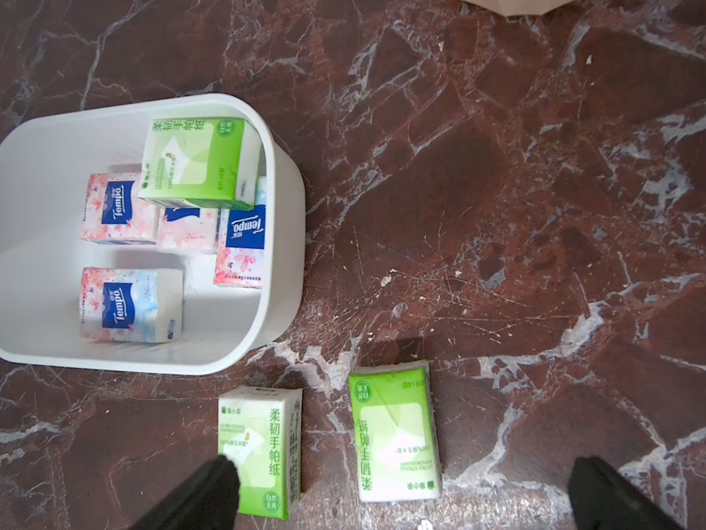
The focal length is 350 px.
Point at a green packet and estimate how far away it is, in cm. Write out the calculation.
Location: (392, 398)
Edge pixels: (355, 435), (434, 429)
Size in the image = sqrt((434 - 355)^2 + (435 - 429)^2) = 79 px
True size ≈ 5.0 cm
Distance = focal length * true size / size in the image = 350 * 5.0 / 79 = 22.2 cm
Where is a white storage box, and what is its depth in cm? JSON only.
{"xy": [34, 255], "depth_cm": 28.5}
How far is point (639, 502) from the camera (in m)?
0.074
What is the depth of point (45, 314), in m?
0.282
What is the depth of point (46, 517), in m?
0.307
